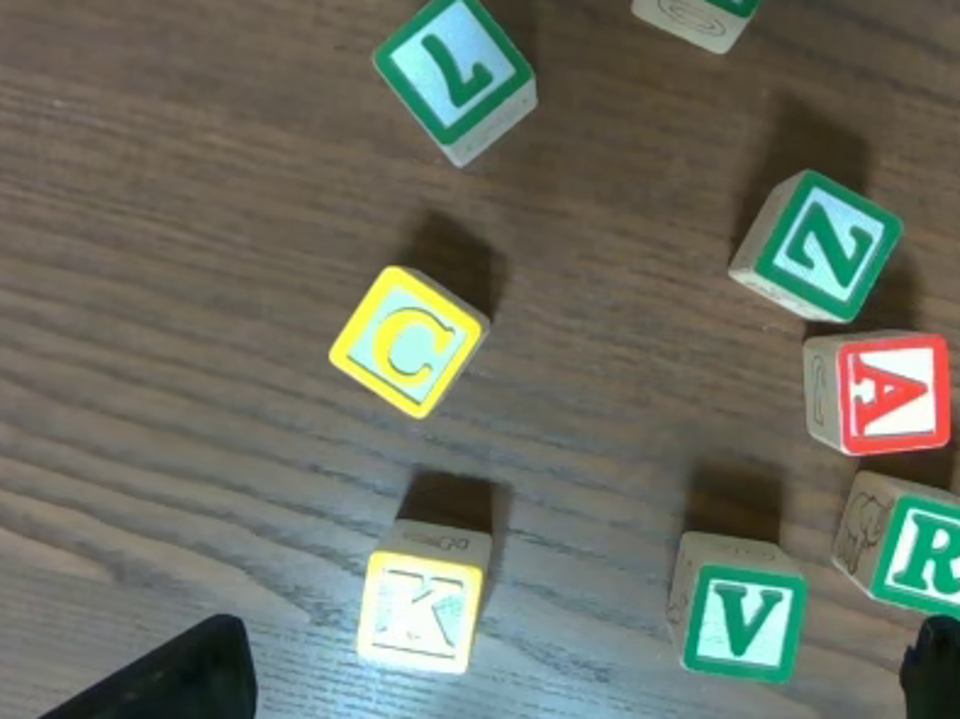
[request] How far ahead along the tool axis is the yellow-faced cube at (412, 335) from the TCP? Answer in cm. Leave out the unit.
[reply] 11.5
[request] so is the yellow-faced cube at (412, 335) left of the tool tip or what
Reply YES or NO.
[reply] YES
